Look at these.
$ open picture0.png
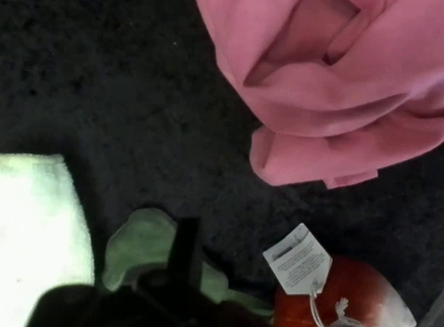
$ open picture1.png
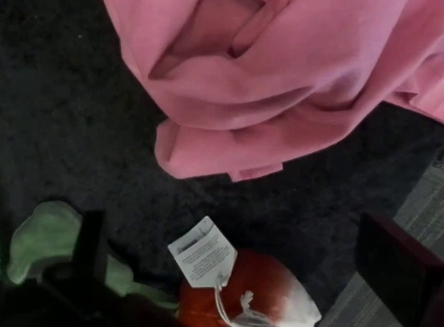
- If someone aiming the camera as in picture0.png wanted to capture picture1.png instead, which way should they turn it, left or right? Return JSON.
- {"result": "right"}
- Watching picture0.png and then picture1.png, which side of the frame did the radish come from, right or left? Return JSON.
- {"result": "right"}
